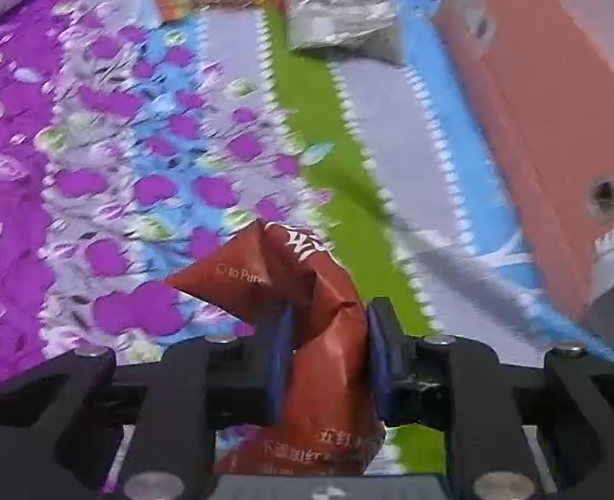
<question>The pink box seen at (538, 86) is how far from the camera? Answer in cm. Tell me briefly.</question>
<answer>About 33.2 centimetres from the camera.</answer>
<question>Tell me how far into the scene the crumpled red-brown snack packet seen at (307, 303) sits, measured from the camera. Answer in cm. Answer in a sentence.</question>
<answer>I'd estimate 15.0 centimetres.</answer>
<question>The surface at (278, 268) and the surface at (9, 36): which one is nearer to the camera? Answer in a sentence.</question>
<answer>The surface at (278, 268) is closest.</answer>
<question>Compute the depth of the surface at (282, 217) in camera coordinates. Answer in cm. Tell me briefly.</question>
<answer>About 30.9 centimetres from the camera.</answer>
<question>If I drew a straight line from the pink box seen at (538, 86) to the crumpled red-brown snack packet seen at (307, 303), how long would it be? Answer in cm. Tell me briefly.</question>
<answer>approx 25.5 centimetres</answer>
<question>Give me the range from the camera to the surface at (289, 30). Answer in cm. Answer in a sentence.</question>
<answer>It's roughly 40.6 centimetres from the lens.</answer>
